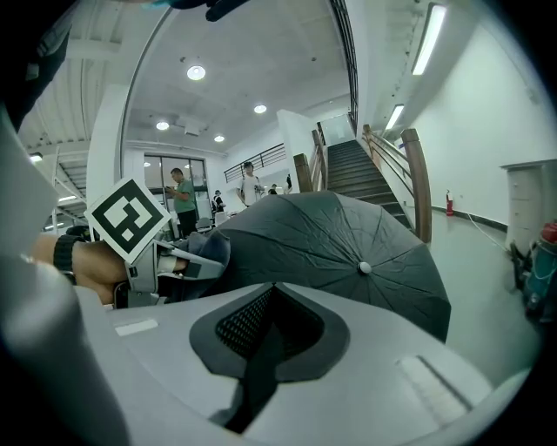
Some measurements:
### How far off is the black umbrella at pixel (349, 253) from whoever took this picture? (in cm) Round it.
21 centimeters

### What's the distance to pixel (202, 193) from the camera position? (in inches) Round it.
276 inches

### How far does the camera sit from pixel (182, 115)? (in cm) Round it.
414 centimeters

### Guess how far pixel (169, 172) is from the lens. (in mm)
5473 millimeters

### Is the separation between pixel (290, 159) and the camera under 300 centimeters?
yes

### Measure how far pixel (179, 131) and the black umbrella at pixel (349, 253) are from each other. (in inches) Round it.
304 inches

